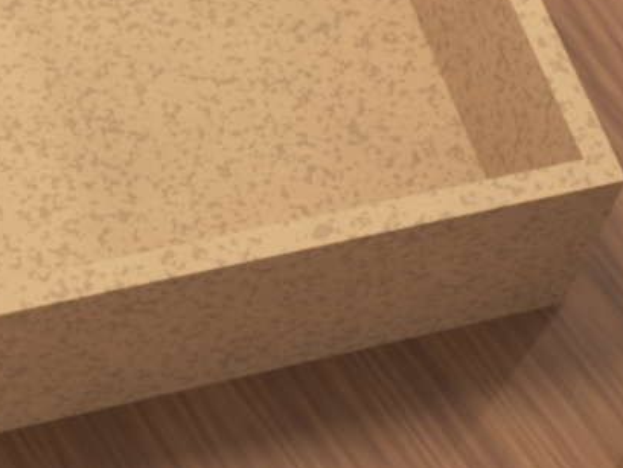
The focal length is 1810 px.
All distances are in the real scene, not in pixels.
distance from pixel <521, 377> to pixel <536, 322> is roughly 2.1 cm
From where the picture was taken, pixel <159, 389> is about 55.9 cm away.
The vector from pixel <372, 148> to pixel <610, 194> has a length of 10.4 cm.
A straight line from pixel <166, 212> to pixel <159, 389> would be 6.5 cm long.
